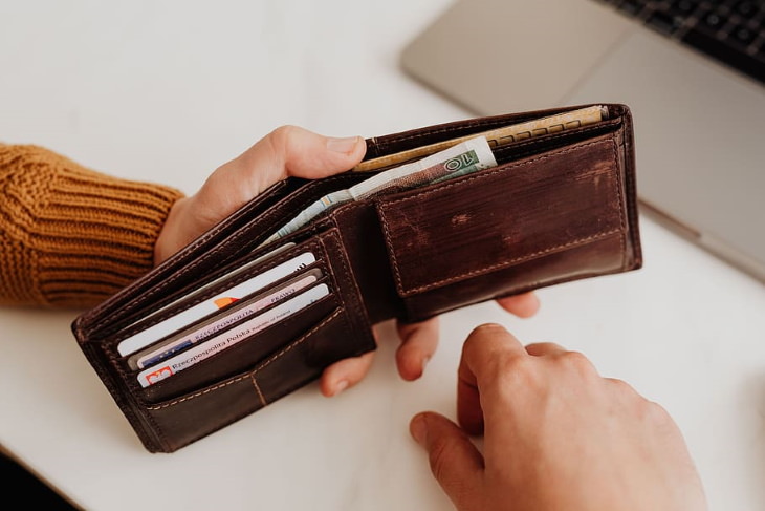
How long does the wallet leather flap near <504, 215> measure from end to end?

9.8 cm

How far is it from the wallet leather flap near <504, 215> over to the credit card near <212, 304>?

12.3 cm

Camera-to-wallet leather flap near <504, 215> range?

46.8 cm

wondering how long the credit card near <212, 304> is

8.4 cm

